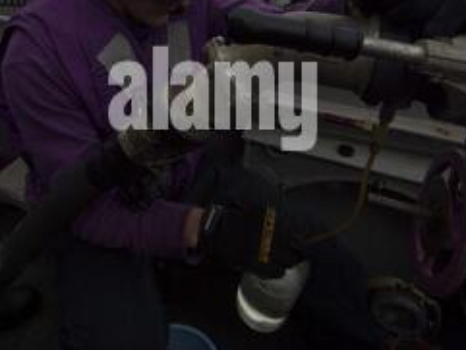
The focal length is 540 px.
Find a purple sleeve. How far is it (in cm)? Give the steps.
Pixel: (66, 144)
Edge pixels: (6, 53), (167, 258)
Span in the image = √((167 - 6)² + (258 - 53)²) = 261 px
Physical span ≈ 52.9 cm
Depth = focal length · physical span / span in the image = 540 · 52.9 / 261 = 109.4 cm
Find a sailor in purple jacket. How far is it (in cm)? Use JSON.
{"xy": [76, 99], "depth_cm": 113.5}
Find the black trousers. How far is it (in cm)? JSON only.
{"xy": [122, 292], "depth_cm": 119.2}
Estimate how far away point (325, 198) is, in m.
1.66
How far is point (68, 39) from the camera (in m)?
1.13
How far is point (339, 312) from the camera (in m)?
1.23
